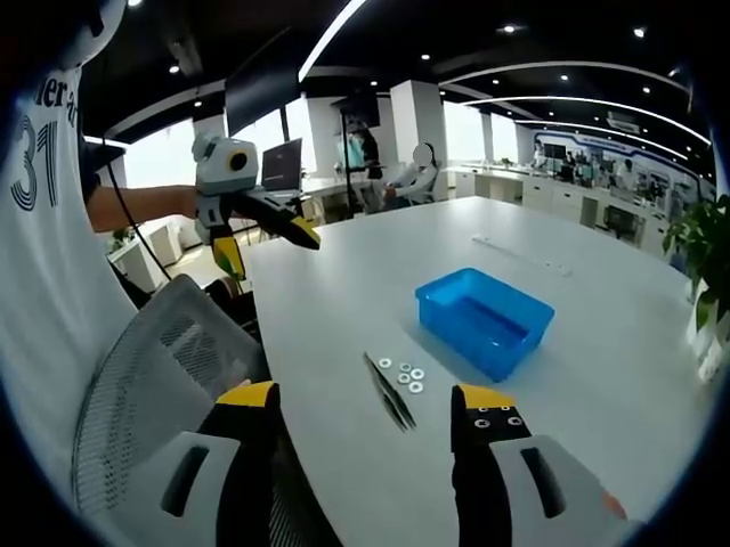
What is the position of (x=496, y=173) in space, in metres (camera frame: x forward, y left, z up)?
(2.848, -1.851, 1.493)

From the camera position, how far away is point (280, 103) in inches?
27.82

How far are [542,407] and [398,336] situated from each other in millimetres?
214

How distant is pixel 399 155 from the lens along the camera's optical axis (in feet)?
13.779

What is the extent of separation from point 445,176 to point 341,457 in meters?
4.513

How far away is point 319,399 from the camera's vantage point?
0.796 ft

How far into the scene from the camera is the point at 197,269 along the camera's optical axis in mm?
2709

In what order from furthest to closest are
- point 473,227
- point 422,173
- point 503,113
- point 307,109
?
point 503,113, point 307,109, point 422,173, point 473,227

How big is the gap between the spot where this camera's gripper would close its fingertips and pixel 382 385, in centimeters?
14.2

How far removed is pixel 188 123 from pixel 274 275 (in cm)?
446.4

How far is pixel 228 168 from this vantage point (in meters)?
0.223

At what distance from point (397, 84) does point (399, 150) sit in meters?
1.391

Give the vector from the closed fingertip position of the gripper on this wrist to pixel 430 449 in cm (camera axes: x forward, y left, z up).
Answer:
(5.1, -5.5, -9.6)

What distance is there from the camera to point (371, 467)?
16.7cm

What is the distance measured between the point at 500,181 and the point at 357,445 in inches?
136.73

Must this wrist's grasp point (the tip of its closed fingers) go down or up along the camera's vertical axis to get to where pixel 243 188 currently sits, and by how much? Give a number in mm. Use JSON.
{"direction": "up", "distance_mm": 175}

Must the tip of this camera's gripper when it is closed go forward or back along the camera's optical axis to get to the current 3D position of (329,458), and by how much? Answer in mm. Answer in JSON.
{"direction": "forward", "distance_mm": 52}

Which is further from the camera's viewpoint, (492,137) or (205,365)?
(492,137)

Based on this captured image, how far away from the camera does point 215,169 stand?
0.703 ft

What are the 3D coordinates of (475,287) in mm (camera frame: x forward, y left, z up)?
(366, -176, -15)

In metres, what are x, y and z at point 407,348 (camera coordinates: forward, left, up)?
(0.304, -0.054, -0.091)

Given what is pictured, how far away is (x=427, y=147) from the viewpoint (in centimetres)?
207.7

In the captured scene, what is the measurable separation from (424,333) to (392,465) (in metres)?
0.191

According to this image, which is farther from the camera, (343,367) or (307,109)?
(307,109)

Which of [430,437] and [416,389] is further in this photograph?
[416,389]

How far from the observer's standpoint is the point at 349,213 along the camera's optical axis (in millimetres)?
2357

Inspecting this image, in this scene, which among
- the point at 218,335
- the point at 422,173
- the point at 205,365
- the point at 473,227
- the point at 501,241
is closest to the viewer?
the point at 205,365
